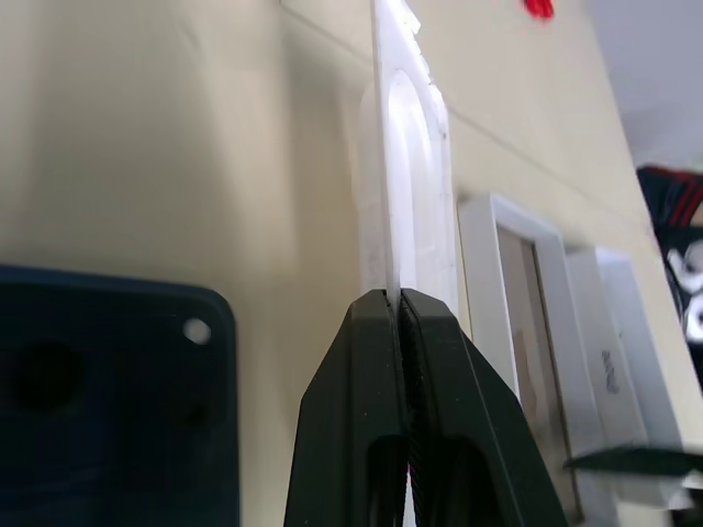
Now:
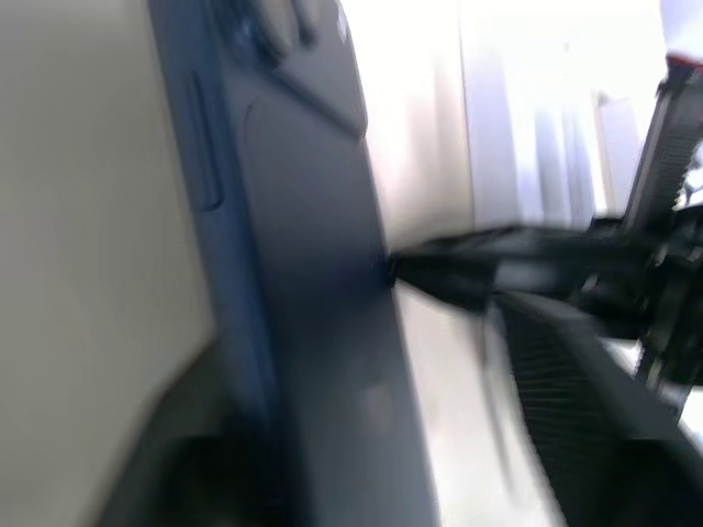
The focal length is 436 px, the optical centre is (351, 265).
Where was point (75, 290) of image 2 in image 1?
out of view
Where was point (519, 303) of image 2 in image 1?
on the gripper
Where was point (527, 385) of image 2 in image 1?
on the gripper
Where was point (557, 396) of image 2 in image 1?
on the gripper
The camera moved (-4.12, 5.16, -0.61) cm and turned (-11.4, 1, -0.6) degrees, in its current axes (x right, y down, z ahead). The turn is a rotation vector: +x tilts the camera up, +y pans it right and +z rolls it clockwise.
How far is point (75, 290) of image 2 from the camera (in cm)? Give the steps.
Match in image 1: out of view, so can't triangulate
Depth by eye: about 8.0 cm
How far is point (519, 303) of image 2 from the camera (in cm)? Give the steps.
Match in image 1: it moves with the camera, so can't triangulate
Depth by eye: about 9.0 cm
